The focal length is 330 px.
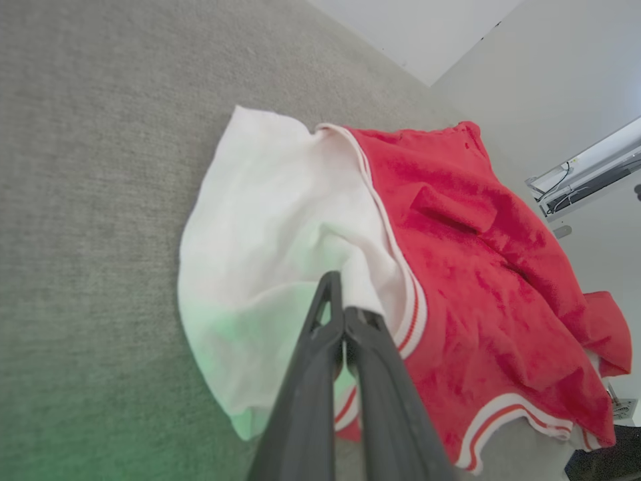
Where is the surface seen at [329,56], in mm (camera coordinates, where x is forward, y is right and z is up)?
(254, 7, 147)

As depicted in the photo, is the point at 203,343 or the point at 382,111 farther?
the point at 382,111

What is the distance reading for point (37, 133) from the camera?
0.102 meters

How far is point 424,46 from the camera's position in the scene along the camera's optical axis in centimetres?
60.7

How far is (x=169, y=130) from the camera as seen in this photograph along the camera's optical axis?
0.129 m

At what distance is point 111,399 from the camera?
87 mm

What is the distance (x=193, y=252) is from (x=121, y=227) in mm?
22

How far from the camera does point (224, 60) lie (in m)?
0.171

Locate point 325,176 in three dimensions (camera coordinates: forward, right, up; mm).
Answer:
(150, 2, 30)

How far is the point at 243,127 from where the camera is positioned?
0.453 feet

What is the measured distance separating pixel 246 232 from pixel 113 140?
0.055 m

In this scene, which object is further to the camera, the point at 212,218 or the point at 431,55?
the point at 431,55

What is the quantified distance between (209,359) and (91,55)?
12.2cm

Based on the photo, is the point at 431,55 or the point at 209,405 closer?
the point at 209,405

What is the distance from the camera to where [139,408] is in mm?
90

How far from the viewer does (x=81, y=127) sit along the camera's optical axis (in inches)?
4.35

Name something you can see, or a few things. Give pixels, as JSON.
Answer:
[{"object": "pale wall", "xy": [585, 67]}]

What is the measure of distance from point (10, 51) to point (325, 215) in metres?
0.122
